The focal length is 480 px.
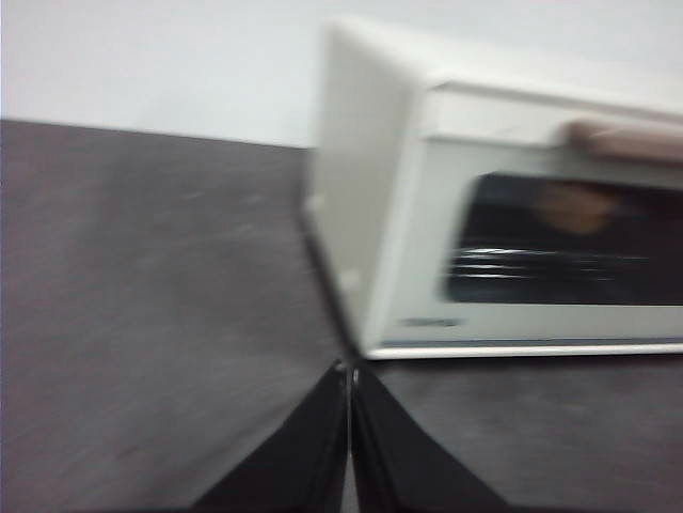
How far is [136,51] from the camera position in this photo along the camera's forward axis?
24.01 inches

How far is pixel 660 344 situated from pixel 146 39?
639 millimetres

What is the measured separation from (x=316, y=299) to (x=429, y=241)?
0.499ft

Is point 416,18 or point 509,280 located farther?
point 416,18

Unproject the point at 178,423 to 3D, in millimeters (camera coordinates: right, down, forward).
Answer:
(-96, 94, 274)

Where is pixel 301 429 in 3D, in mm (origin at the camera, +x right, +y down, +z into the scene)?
(-8, 30, 86)

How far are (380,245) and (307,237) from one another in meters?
0.223

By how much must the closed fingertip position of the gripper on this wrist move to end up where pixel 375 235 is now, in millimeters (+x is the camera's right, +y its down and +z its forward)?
(14, -42, 158)

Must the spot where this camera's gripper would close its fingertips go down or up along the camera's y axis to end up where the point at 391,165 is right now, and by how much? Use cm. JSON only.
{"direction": "up", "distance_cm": 7.8}

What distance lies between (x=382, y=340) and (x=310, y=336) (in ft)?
0.237

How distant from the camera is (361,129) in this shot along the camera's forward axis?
0.301 metres

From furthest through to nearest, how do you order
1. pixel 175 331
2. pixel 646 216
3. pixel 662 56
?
pixel 662 56 > pixel 175 331 > pixel 646 216

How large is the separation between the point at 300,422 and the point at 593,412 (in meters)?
0.325

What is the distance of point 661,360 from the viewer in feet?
1.362

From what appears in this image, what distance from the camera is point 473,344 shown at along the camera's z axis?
329mm

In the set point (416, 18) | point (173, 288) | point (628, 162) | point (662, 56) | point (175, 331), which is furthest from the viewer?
point (662, 56)

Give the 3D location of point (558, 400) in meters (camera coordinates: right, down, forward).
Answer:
(0.150, 0.103, 0.350)

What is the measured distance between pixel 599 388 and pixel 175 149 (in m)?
0.546

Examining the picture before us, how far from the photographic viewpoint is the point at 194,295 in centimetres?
37.6

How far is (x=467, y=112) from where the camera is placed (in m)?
0.234

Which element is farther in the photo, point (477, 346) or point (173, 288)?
point (173, 288)

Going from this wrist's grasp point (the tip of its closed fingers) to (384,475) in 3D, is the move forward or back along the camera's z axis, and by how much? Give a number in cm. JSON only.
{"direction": "back", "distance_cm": 5.1}

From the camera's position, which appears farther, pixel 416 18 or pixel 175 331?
pixel 416 18

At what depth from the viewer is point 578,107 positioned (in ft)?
0.806

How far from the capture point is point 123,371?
0.299m

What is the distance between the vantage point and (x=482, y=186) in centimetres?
26.1

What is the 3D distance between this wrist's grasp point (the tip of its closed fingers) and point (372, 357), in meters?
0.193
